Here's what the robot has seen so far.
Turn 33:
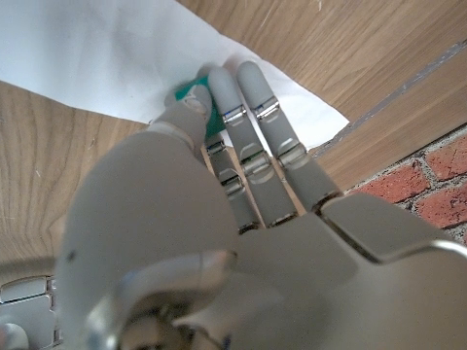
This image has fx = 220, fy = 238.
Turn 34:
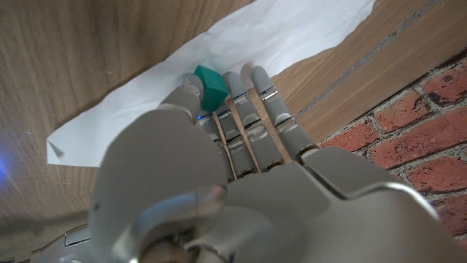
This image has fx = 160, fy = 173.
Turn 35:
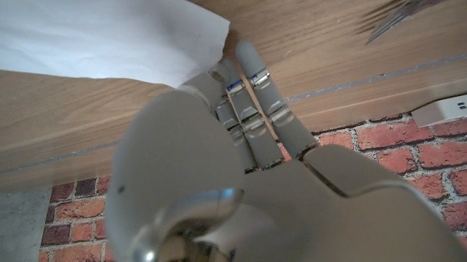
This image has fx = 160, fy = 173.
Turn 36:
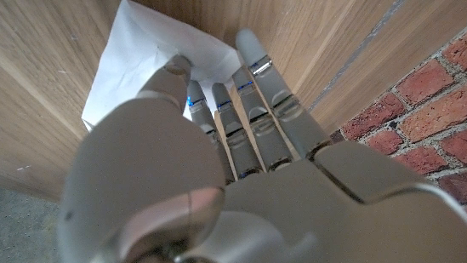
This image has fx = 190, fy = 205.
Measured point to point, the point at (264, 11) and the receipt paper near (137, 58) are 4.2 inches apart.
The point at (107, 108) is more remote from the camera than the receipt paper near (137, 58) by 1.2 inches.
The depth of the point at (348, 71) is 12.3 inches.
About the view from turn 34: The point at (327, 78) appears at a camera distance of 9.2 inches.
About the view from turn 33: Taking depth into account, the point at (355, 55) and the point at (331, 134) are 4.1 inches apart.
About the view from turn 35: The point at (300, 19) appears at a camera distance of 4.7 inches.
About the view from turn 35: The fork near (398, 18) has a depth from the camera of 5.2 inches.
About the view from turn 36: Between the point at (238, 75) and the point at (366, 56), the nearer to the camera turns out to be the point at (238, 75).
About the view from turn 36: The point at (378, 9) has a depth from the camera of 8.4 inches.
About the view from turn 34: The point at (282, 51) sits 6.4 inches from the camera.
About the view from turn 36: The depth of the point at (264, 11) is 6.2 inches.
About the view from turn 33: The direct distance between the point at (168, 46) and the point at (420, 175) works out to 20.0 inches.
